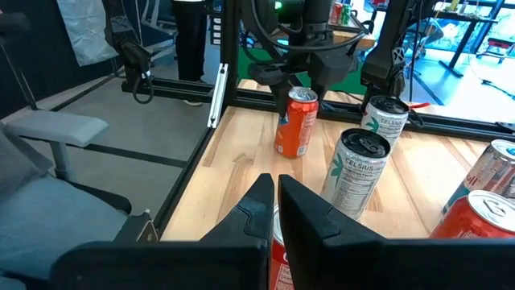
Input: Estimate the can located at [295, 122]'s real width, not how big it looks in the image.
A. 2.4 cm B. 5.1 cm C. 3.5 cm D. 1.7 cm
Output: B
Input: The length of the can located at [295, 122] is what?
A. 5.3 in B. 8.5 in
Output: A
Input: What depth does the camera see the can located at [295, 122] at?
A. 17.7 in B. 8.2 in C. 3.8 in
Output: A
